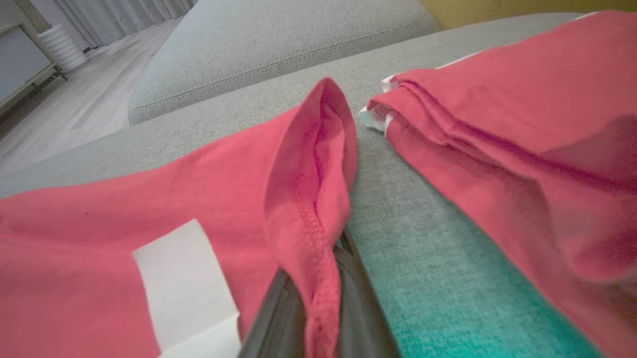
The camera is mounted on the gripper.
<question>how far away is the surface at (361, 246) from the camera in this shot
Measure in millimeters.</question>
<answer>95 mm</answer>
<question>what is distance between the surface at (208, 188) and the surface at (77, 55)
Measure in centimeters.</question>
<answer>343.7 cm</answer>
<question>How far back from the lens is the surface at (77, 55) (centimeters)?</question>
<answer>237.2 cm</answer>
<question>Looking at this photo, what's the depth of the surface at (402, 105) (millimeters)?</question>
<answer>113 mm</answer>
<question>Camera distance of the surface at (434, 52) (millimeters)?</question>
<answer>214 mm</answer>
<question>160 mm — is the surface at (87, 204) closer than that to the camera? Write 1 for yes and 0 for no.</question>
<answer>1</answer>
